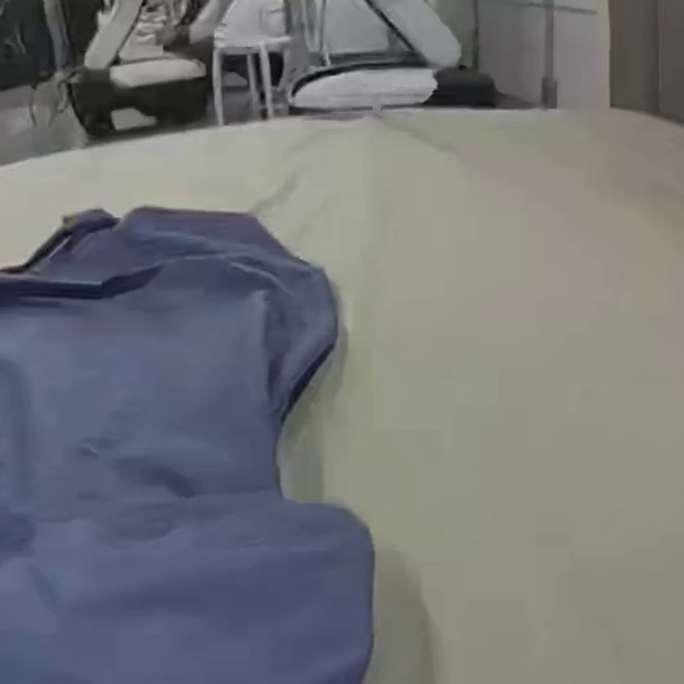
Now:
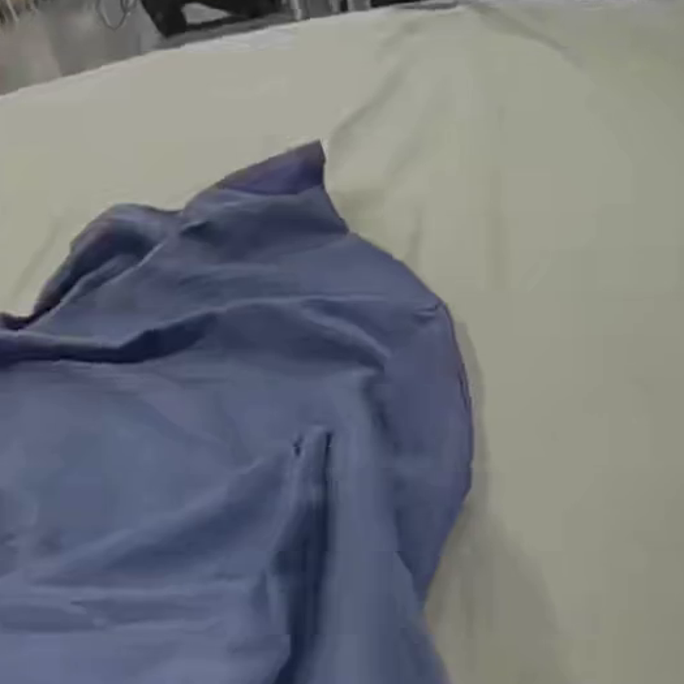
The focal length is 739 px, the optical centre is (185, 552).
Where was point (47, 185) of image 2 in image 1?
out of view
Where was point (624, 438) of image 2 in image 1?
[490, 473]
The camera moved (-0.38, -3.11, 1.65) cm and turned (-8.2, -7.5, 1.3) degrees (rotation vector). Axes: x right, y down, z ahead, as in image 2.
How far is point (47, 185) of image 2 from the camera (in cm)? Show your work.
In image 1: out of view, so can't triangulate
Depth by eye ≈ 54.8 cm
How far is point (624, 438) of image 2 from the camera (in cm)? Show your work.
In image 1: (490, 473)
Lens distortion: too large to triangulate
Depth by eye ≈ 23.3 cm
